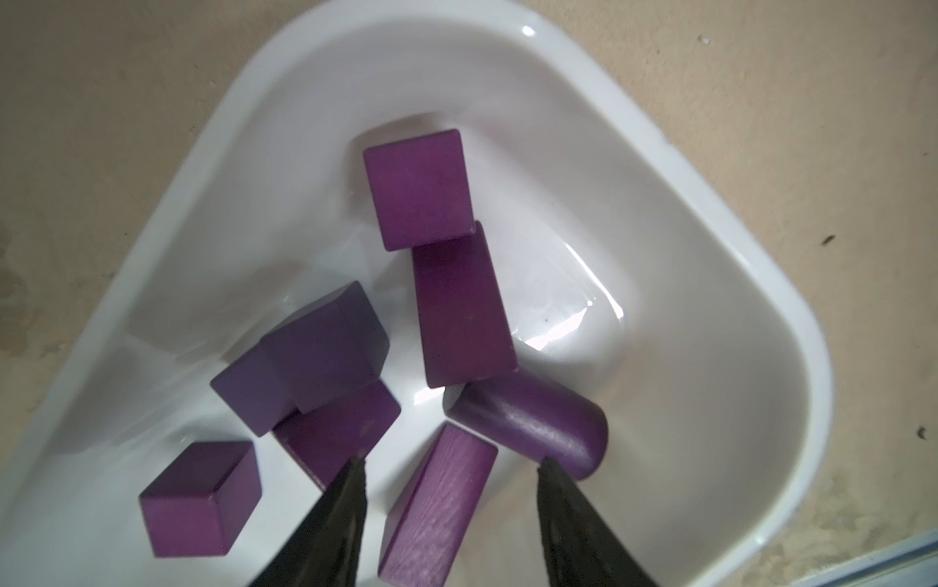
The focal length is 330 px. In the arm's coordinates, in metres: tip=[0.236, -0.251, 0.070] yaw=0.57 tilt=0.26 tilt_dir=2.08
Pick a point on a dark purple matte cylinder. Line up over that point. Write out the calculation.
Dark purple matte cylinder: at (519, 408)
Going straight down, the gripper lands at: (452, 415)
Gap right in the picture: about 0.025 m
Gap up in the picture: about 0.003 m
Picture right, in the arm's axes = (cos(yaw), sin(yaw)) = (cos(0.57), sin(0.57)) = (0.842, 0.540)
Picture up, in the arm's axes = (-sin(yaw), cos(yaw)) = (-0.540, 0.842)
Move = gap right * picture right + gap up * picture up = 0.025 * (0.842, 0.540) + 0.003 * (-0.540, 0.842) = (0.019, 0.016) m
Target = tip + move = (0.236, -0.251) + (0.019, 0.016) = (0.255, -0.235) m
Length of the move = sqrt(0.019^2 + 0.016^2) = 0.025 m
Lined up before moving (within 0.02 m)? 0.025 >= 0.02, so no
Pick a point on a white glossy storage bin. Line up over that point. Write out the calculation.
White glossy storage bin: at (613, 300)
Going straight down, the gripper lands at: (452, 415)
Gap right in the picture: about 0.068 m
Gap up in the picture: about 0.035 m
Picture right, in the arm's axes = (cos(yaw), sin(yaw)) = (cos(0.57), sin(0.57)) = (0.842, 0.540)
Picture up, in the arm's axes = (-sin(yaw), cos(yaw)) = (-0.540, 0.842)
Move = gap right * picture right + gap up * picture up = 0.068 * (0.842, 0.540) + 0.035 * (-0.540, 0.842) = (0.038, 0.066) m
Target = tip + move = (0.236, -0.251) + (0.038, 0.066) = (0.274, -0.185) m
Length of the move = sqrt(0.038^2 + 0.066^2) = 0.076 m
Lined up before moving (within 0.02 m)? 0.076 >= 0.02, so no
